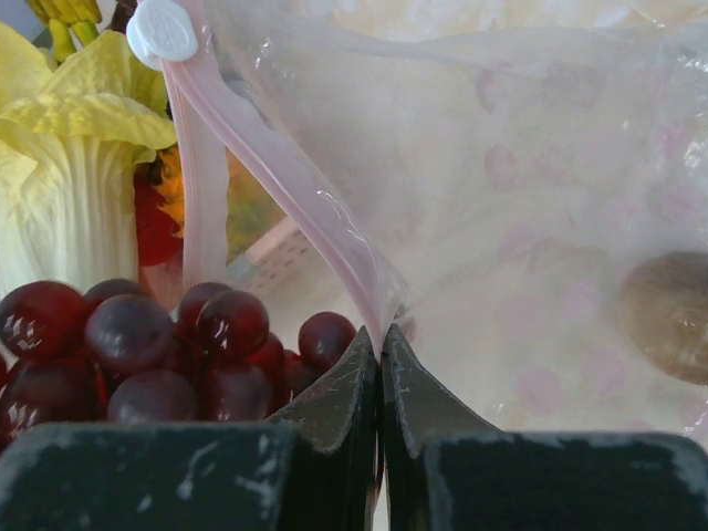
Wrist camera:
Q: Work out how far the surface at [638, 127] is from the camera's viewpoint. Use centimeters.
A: That's 29.9 centimeters.
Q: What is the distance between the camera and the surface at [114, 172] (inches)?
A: I'd estimate 12.0 inches.
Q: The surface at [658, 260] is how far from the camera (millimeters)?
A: Depth: 291 millimeters.
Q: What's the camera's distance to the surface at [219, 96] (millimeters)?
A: Around 136 millimeters.
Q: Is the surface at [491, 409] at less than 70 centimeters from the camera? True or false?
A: true
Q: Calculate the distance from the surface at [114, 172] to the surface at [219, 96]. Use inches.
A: Around 7.9 inches.
